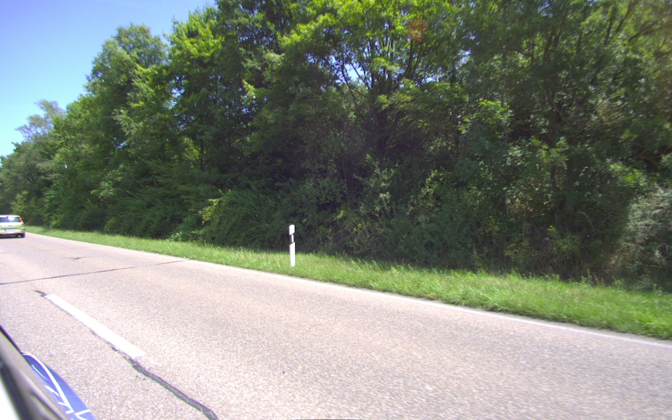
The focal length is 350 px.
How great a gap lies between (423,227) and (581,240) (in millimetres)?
4113

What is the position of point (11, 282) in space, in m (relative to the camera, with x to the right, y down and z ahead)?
(-7.19, 1.62, 7.86)

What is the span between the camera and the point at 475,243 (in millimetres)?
10101

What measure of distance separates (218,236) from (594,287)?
548 inches

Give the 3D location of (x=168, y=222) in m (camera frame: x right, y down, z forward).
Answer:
(-9.75, 0.78, 20.92)

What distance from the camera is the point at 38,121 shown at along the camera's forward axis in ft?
135

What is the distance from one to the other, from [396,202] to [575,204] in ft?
17.8

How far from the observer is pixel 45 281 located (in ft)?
26.0

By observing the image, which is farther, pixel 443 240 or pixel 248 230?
pixel 248 230

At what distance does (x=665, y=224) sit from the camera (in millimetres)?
7814

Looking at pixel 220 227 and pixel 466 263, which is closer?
pixel 466 263

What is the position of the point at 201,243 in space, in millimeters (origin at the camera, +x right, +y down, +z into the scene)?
(-6428, 1674, 17333)

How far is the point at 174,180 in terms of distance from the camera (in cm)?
2318

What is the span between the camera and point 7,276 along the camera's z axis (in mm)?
8684

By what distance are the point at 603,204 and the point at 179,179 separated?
22.3 m

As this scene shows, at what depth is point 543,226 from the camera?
1012cm

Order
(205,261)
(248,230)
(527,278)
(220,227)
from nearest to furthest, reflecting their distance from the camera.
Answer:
(527,278) → (205,261) → (248,230) → (220,227)

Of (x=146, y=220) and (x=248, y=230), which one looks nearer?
(x=248, y=230)

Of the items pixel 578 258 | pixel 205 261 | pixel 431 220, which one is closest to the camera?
pixel 578 258

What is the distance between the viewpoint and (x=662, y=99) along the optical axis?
24.3 ft

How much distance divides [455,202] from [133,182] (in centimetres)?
2268

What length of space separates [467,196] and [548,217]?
2.41 metres

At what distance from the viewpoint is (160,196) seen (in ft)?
74.1
